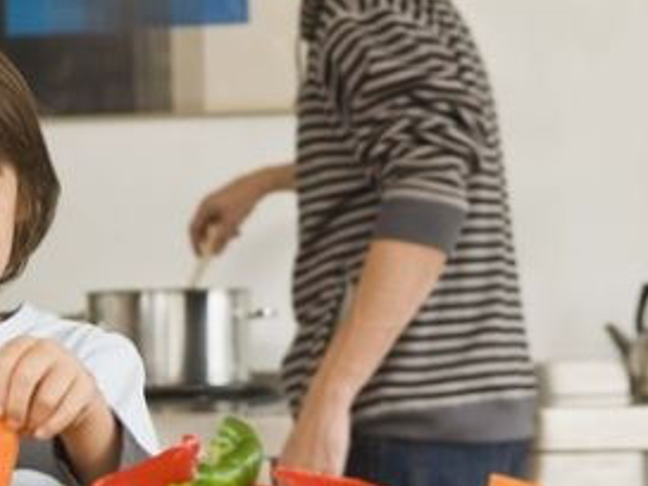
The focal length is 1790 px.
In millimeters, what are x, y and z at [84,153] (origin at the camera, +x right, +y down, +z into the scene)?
(-379, -141, 2821)

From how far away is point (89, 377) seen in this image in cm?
112

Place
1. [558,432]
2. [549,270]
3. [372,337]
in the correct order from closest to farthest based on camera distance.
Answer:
[372,337], [558,432], [549,270]

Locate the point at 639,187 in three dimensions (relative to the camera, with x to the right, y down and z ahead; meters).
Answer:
(0.48, -0.09, 2.73)

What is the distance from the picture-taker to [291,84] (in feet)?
9.10

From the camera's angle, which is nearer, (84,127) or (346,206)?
(346,206)

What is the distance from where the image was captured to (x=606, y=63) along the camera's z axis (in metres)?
2.74

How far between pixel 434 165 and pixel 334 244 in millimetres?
192

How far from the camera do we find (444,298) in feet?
6.60

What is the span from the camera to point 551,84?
9.02 ft

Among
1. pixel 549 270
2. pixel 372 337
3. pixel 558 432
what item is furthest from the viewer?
pixel 549 270

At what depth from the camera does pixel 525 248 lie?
2739mm

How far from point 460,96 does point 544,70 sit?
2.71 feet

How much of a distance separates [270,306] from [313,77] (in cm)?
81

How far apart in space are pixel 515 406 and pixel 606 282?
29.5 inches

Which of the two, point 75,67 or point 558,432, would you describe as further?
point 75,67

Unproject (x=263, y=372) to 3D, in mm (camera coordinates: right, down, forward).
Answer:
(-94, 200, 2758)

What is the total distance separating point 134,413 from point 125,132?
1541mm

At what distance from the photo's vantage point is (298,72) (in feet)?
8.33

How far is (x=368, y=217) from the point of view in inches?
79.6

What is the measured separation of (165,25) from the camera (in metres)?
2.80

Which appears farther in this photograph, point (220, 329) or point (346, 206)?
point (220, 329)

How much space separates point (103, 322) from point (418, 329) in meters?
0.60
